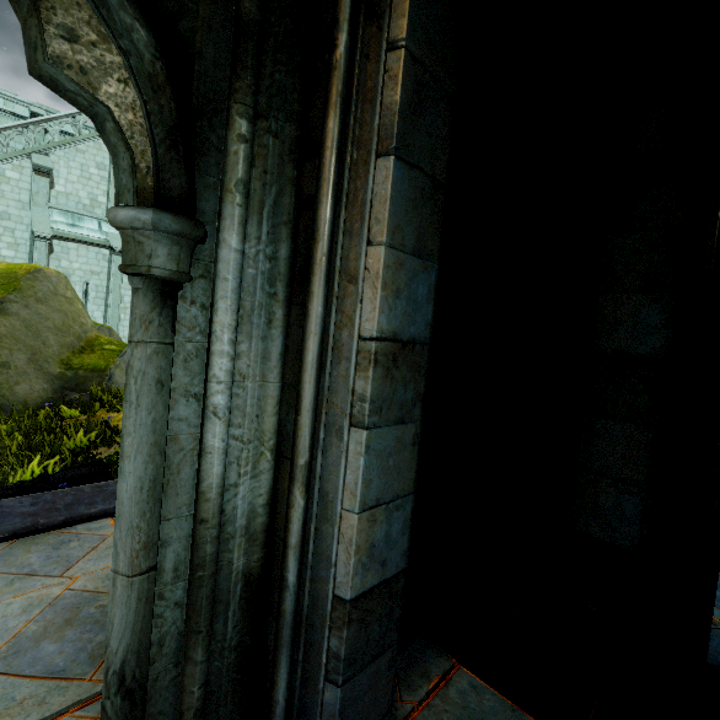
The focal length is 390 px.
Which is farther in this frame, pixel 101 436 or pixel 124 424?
pixel 101 436

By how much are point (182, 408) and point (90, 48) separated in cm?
107

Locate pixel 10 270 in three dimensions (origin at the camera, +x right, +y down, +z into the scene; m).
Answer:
(-8.65, -2.21, 9.80)

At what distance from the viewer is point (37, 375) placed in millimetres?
8477

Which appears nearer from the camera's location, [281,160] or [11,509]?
[281,160]

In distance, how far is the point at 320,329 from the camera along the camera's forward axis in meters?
1.37

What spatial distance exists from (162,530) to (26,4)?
1527 mm

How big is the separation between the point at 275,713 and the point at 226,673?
0.75ft

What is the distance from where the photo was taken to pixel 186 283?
132cm

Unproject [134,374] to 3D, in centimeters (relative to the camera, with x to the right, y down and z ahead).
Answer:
(-72, 4, 127)

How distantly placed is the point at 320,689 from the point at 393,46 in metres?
2.31

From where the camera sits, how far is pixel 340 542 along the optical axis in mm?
1444

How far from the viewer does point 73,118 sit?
21.4 m

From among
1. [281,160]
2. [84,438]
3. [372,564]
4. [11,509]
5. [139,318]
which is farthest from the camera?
[84,438]

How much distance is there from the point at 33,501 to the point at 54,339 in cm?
742

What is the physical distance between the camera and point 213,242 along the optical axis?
137cm

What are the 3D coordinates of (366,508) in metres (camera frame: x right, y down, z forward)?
(0.02, 0.54, 1.44)

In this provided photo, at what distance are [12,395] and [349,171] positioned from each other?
365 inches

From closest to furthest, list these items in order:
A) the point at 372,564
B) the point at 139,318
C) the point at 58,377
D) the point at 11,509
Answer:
the point at 139,318 → the point at 372,564 → the point at 11,509 → the point at 58,377

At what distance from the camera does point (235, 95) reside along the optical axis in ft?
4.08

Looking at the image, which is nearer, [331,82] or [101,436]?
[331,82]

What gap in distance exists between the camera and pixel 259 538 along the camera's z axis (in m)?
1.42

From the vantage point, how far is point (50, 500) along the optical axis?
3.75m
